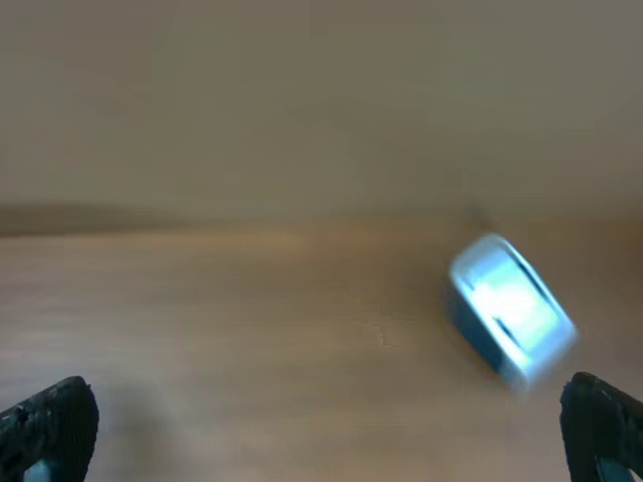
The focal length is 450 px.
Query: I want to know how far the spot at pixel (x=434, y=358) is from the camera. (Unit: m)
Result: Its depth is about 0.490 meters.
Query: What's the depth to the spot at pixel (x=222, y=42)? (Unit: m)
Result: It's 0.372 meters away.
Query: From this vantage point, how far off is the spot at pixel (x=154, y=54)? (Unit: m)
Result: 0.375 meters.
Query: Please verify whether the lens is less than 1 meter from the spot at pixel (x=303, y=361). (Y/N)
Result: Y
Query: Figure out whether the spot at pixel (x=415, y=438) or the spot at pixel (x=219, y=263) is nearer the camera.
Result: Should be the spot at pixel (x=415, y=438).
Query: Please compute the straight-line distance between the spot at pixel (x=303, y=361) and the spot at pixel (x=219, y=263). (Unit: m)
Result: Roughly 0.162 meters in a straight line.
Query: Could you work out the distance between the spot at pixel (x=434, y=358) and the spot at pixel (x=222, y=42)? (Unit: m)
Result: They're about 0.380 meters apart.
